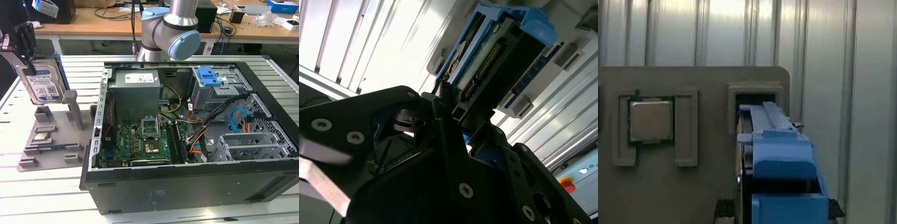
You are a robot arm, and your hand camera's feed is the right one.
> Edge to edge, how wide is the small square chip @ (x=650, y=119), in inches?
1.3 inches
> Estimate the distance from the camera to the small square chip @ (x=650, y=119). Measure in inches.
12.9 inches
